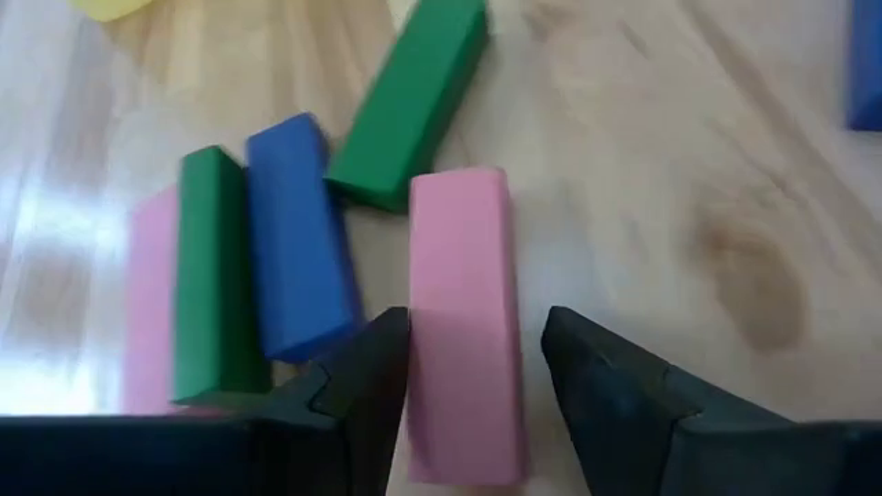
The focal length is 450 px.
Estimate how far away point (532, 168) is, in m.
0.12
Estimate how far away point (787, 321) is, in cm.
9.6
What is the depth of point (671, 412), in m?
0.06
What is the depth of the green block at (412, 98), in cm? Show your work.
Physical size ≈ 2.5 cm
Edge pixels: (376, 79), (451, 118)
Apparent size = √((451 - 376)² + (118 - 79)²) = 85 px
Distance from the camera = focal length × physical size / apparent size = 450 × 2.5 / 85 = 13.2 cm
